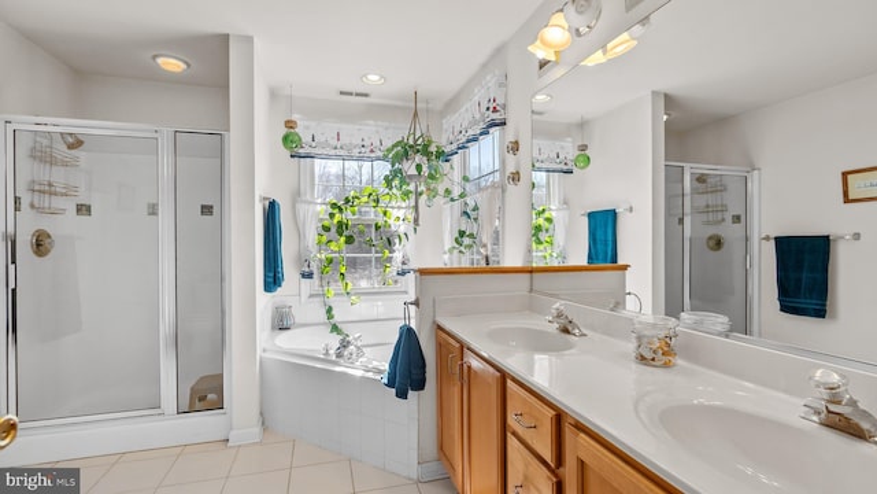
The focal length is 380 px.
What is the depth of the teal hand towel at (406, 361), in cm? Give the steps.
Opposite edges: (416, 332), (395, 396)
Physical size ~ 34.3 cm
Size in the image = sqrt((416 - 395)**2 + (396 - 332)**2) = 67 px
Distance from the camera = focal length * physical size / size in the image = 380 * 34.3 / 67 = 194.5 cm
